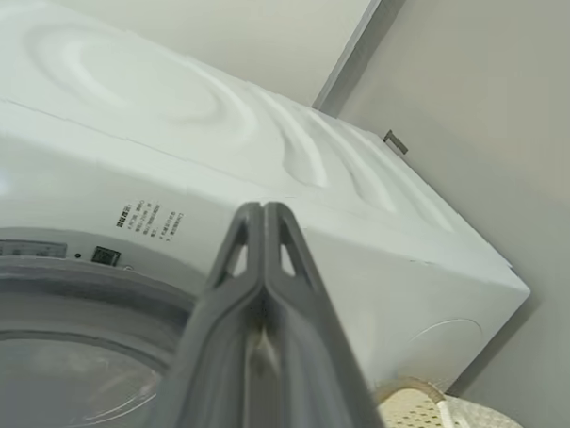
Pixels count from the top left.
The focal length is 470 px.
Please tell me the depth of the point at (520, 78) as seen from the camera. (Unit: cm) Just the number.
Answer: 67.0
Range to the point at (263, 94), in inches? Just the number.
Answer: 31.5
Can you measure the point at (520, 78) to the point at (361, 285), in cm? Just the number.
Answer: 42.5
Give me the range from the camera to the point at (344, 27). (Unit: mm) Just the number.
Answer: 967
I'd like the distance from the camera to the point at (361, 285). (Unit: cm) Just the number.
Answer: 45.6
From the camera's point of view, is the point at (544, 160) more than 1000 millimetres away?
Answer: No
